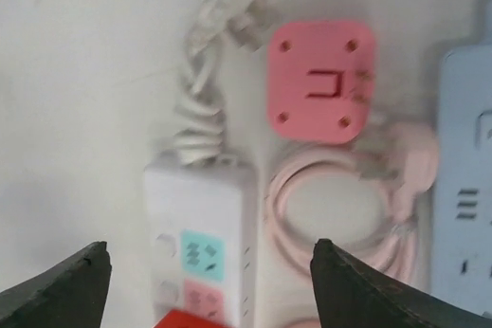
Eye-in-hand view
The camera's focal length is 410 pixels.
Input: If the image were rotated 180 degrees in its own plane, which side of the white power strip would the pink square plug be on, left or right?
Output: left
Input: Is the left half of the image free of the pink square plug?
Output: yes
